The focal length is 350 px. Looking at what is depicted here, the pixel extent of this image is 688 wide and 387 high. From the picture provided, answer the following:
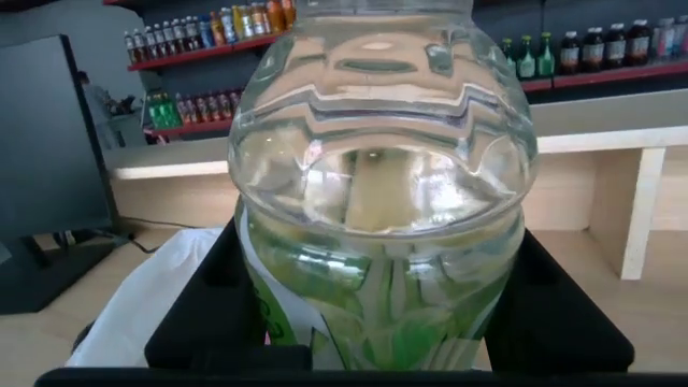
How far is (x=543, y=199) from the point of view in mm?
471

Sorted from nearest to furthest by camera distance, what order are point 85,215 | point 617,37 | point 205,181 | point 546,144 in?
point 546,144 → point 85,215 → point 205,181 → point 617,37

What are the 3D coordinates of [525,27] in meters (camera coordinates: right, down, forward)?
(0.823, -0.746, 1.565)

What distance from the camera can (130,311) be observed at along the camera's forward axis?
0.366 metres

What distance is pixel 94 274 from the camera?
0.606 m

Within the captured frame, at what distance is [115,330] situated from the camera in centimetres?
34.8

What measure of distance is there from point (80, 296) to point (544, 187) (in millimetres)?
709

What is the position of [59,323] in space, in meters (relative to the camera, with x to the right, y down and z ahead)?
(-0.404, 0.186, 0.501)

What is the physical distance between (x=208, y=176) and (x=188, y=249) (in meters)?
0.240

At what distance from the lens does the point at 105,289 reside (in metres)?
0.555

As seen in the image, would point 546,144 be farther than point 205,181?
No

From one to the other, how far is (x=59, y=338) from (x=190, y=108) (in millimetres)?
1425

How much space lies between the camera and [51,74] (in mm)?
485

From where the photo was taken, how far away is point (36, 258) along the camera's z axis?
0.619m

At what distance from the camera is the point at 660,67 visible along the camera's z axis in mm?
1309

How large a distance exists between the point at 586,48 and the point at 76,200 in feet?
5.684

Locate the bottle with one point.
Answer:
(381, 215)

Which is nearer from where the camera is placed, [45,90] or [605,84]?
[45,90]
